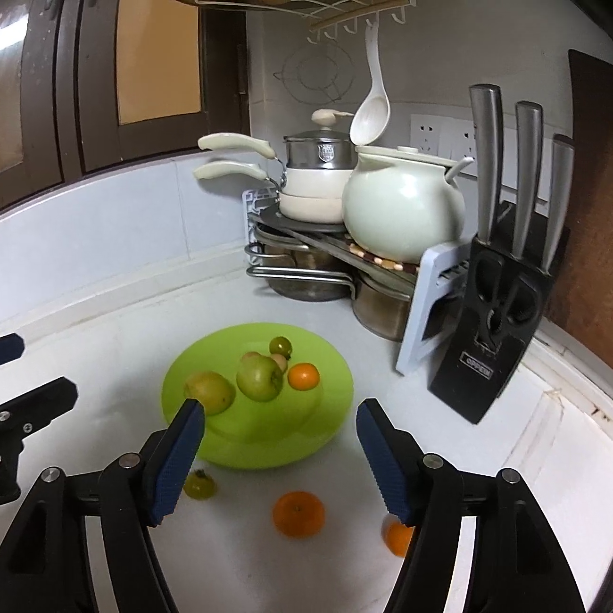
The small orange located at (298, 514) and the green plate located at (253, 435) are 105 mm apart.
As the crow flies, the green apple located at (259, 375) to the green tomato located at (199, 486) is 128 mm.
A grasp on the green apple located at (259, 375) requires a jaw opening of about 50 mm.
